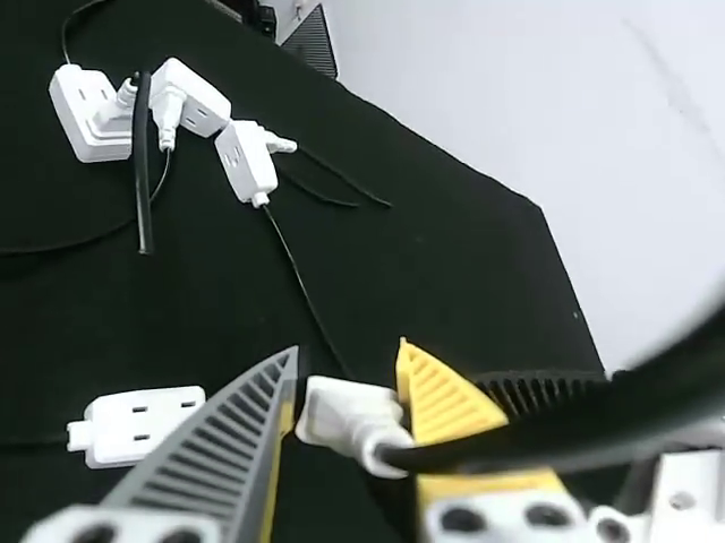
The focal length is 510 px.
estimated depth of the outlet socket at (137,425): 22 cm
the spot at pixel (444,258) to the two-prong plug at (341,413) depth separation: 40 cm
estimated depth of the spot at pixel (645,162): 73 cm
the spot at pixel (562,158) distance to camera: 81 cm
